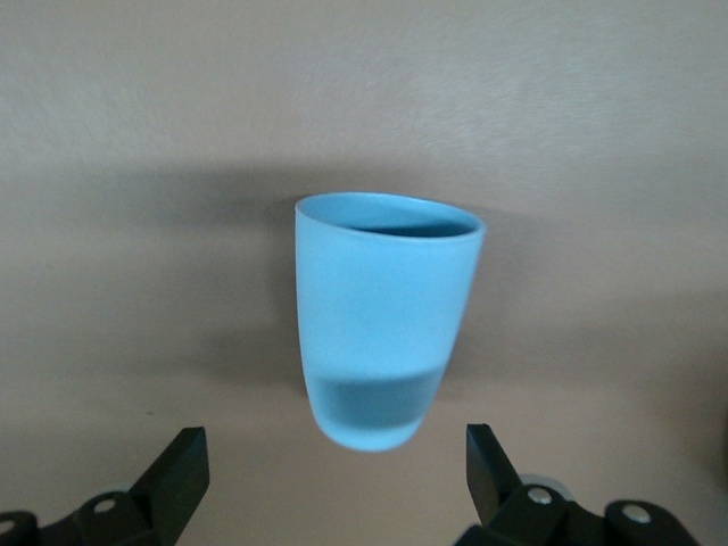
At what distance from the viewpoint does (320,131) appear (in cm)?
21.6

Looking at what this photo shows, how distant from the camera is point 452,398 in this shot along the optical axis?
0.254m

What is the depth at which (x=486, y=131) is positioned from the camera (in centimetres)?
21.2

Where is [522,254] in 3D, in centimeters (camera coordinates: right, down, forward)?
(8.1, -1.1, 22.8)

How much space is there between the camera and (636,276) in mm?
229

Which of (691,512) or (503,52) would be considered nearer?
(503,52)

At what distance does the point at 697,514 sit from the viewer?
0.878 ft

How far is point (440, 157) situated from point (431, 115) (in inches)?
0.80

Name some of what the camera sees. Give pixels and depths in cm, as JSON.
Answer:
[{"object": "cup", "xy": [387, 317], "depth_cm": 18.0}]

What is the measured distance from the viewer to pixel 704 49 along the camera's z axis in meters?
0.198

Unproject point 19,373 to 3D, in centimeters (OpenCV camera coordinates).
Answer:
(-21.0, 6.0, 26.4)

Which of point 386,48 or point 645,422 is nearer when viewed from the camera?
point 386,48

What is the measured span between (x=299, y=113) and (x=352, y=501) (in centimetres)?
23.3

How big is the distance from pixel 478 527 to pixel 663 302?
20.0 centimetres

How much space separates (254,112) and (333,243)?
0.091m

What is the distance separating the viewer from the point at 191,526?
0.289 m

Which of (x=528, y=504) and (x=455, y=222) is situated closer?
(x=528, y=504)

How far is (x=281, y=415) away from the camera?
0.263 metres
